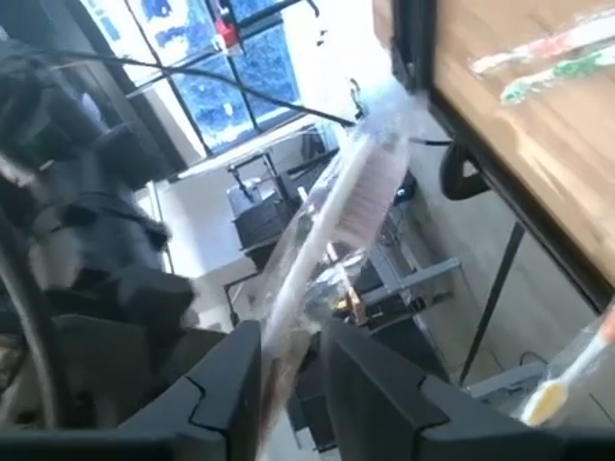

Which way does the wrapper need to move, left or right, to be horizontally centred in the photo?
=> left
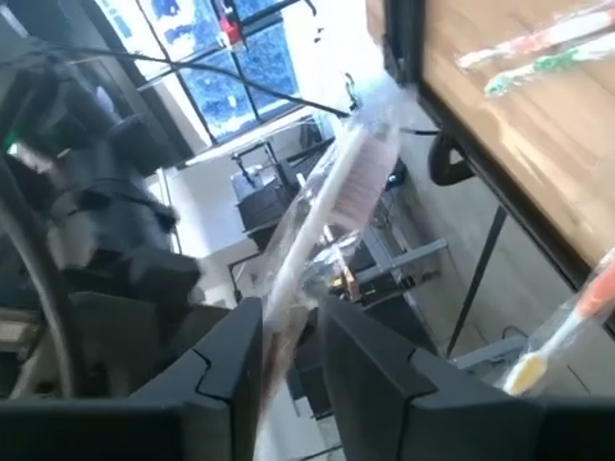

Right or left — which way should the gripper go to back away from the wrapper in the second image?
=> left
